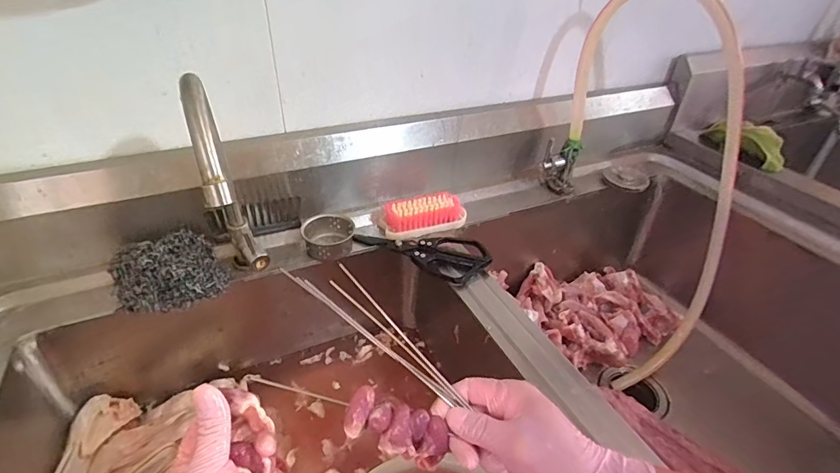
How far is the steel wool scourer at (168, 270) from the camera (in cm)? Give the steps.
Edges: (115, 297), (223, 266)
Actual size across the view ≈ 14.2 cm
Apparent size = √((223 − 115)² + (297 − 266)²) = 112 px
Focal length ≈ 440 px
Depth = focal length × actual size / apparent size = 440 × 14.2 / 112 = 55.8 cm
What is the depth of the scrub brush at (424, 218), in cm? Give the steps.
Edges: (385, 224), (464, 207)
Actual size across the view ≈ 13.0 cm
Apparent size = √((464 − 385)² + (224 − 207)²) = 81 px
Depth = focal length × actual size / apparent size = 440 × 13.0 / 81 = 70.6 cm
